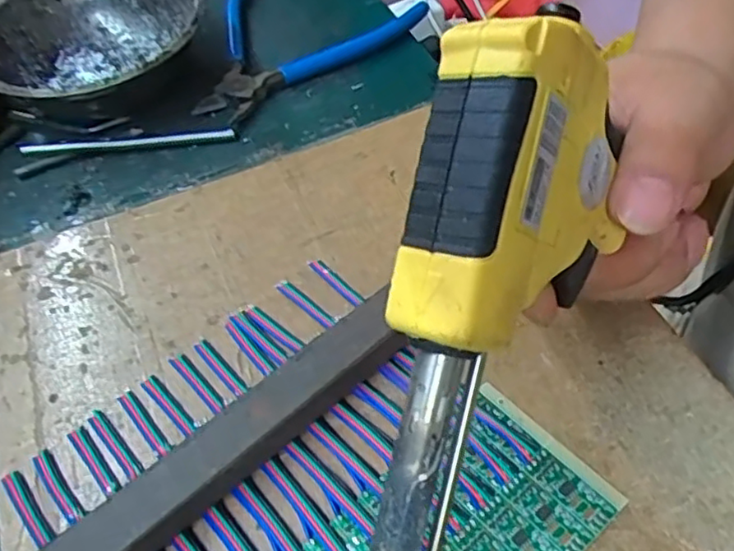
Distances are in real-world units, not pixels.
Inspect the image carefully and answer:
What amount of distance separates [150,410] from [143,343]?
0.034m

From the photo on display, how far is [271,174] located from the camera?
333 mm

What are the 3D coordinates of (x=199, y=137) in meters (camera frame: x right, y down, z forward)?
(-0.089, -0.073, 0.354)

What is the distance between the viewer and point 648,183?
0.188m

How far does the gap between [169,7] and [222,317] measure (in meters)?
0.223

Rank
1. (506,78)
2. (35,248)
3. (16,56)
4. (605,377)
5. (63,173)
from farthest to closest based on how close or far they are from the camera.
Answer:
(16,56), (63,173), (35,248), (605,377), (506,78)

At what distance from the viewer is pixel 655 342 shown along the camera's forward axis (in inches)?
9.92

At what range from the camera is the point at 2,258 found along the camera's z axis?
0.314 m

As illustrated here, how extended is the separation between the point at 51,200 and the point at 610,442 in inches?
11.39

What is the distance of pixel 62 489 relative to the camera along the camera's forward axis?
237 mm

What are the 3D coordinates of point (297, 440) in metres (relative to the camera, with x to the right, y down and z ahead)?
(-0.026, 0.062, 0.239)

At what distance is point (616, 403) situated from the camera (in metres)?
0.238

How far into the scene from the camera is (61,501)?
0.233 meters

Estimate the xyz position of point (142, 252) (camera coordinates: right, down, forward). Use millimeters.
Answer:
(-104, -11, 308)

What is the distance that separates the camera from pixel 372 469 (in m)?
0.230

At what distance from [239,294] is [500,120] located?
166mm

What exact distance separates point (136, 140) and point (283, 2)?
150mm

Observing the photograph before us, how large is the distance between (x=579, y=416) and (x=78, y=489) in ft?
0.612

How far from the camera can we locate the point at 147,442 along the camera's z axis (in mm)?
245

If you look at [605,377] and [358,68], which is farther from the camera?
[358,68]

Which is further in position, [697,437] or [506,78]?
[697,437]

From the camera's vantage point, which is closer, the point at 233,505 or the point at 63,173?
the point at 233,505

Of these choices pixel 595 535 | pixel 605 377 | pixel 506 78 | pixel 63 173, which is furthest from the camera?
pixel 63 173
